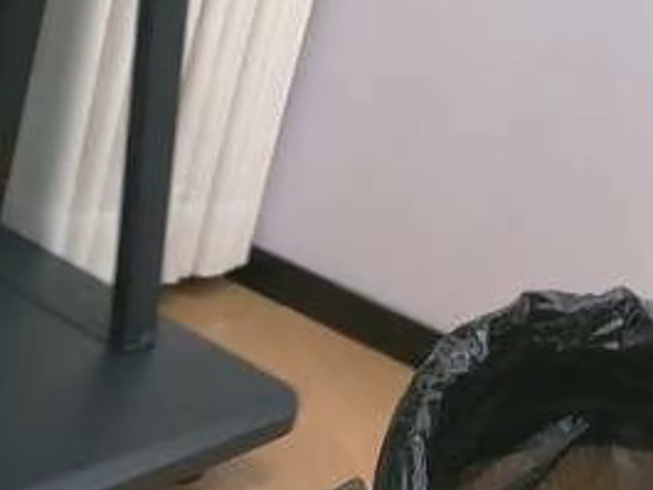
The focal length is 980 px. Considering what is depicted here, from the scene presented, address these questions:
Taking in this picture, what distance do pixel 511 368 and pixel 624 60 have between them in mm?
886

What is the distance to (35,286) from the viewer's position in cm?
87.2

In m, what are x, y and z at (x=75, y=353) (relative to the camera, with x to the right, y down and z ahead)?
(-0.200, 0.087, 0.772)

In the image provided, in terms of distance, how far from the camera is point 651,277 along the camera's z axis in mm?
1080

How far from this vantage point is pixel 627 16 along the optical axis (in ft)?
3.486

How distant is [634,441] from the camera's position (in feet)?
0.896

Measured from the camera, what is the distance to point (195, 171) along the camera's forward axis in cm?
111.4

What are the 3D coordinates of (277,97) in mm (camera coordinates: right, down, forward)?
(-61, -180, 1201)

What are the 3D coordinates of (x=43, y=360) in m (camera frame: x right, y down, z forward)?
(-0.219, 0.090, 0.747)

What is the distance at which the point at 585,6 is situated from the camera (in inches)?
42.58

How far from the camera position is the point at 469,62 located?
1.148 metres

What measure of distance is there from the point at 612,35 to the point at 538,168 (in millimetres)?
166

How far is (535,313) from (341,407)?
800 millimetres

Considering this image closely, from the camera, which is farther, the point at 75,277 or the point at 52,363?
the point at 75,277

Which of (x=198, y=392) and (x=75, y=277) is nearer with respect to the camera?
(x=198, y=392)

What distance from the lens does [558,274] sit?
1127 millimetres

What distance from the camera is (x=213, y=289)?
1.274m

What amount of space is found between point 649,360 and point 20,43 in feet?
2.308

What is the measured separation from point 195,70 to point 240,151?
149 mm

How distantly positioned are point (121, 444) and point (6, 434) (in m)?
0.077
